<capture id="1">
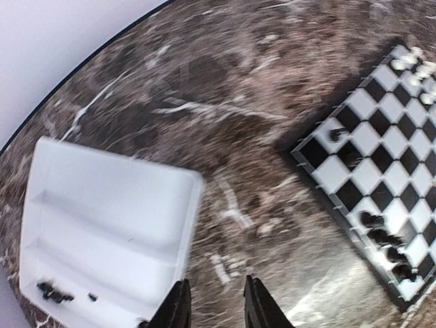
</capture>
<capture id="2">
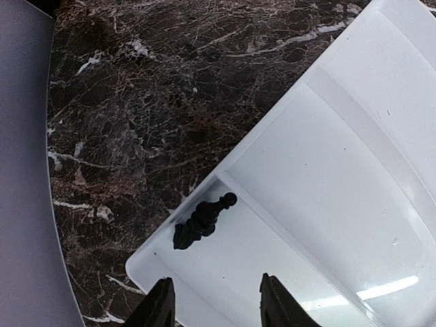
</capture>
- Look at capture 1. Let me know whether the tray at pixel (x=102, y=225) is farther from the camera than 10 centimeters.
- Yes
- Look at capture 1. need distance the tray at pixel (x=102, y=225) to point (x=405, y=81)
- 46.3 centimeters
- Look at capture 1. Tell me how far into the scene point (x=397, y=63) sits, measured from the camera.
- 23.6 centimeters
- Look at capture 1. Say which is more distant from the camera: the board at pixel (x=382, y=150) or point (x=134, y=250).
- Point (x=134, y=250)
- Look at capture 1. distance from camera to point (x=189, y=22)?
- 31.6 centimeters
